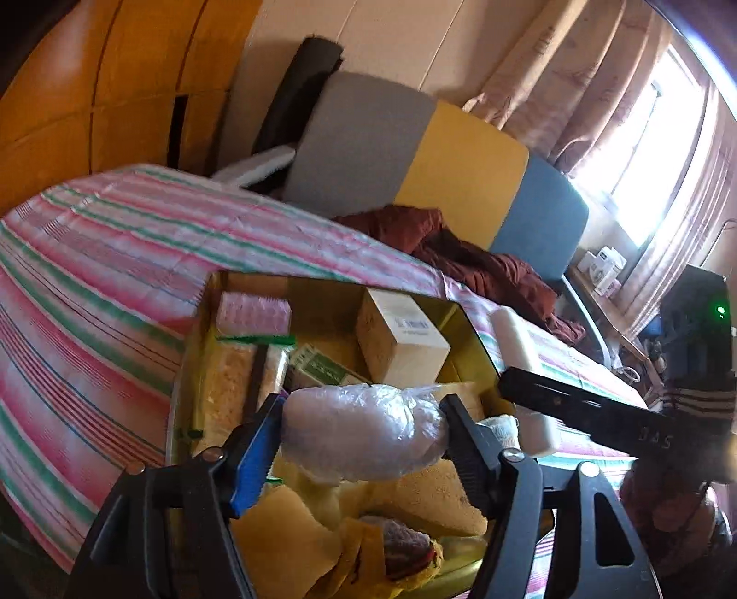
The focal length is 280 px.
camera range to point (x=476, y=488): 0.069 m
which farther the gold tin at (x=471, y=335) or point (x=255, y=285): the gold tin at (x=471, y=335)
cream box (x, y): (x=401, y=341)
